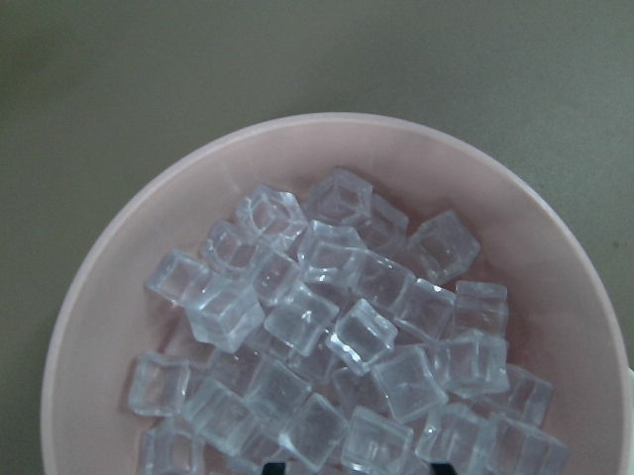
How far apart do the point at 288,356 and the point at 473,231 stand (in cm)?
9.8

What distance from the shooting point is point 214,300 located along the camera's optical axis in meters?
0.193

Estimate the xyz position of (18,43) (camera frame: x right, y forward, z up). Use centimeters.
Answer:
(-18.2, 27.6, 11.7)

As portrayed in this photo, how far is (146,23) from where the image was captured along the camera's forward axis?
282 mm

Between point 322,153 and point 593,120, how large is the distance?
0.196 metres

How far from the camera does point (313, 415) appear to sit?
185 millimetres

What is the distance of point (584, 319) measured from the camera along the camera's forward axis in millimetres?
172

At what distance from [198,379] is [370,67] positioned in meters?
0.206

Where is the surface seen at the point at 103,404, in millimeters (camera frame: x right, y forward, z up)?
(-83, 176, -65)

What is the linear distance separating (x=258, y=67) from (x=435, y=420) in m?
0.218

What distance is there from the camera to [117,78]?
0.902ft

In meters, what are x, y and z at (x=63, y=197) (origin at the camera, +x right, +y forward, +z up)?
(-0.146, 0.262, 0.022)

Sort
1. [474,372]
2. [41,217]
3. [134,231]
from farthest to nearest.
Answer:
[41,217]
[474,372]
[134,231]

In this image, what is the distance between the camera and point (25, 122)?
26.8cm

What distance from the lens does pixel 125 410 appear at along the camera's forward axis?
186 millimetres

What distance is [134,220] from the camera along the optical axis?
0.538 feet

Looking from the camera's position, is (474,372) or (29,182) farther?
(29,182)

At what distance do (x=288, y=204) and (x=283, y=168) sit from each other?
0.019 metres

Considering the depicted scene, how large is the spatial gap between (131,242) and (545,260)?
0.524 ft

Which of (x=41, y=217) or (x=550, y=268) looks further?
(x=41, y=217)

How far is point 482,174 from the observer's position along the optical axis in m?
0.177

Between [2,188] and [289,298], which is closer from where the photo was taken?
[289,298]

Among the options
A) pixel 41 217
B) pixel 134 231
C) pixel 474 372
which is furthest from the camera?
pixel 41 217
